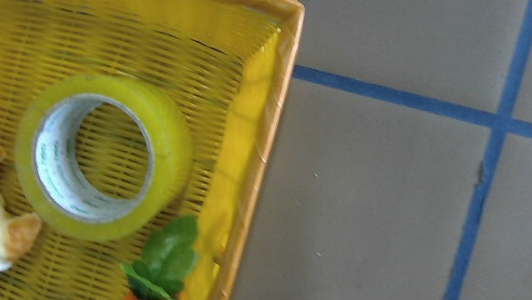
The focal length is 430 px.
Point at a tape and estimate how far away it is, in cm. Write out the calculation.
Location: (73, 206)
Endpoints: (16, 150), (190, 166)
Apparent size = sqrt((190 - 16)^2 + (166 - 150)^2) = 175 px
Real size ≈ 11.5 cm
Depth = focal length * real size / apparent size = 430 * 11.5 / 175 = 28.3 cm
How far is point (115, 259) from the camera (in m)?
0.327
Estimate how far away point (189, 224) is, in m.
0.311
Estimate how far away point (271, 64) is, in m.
0.261
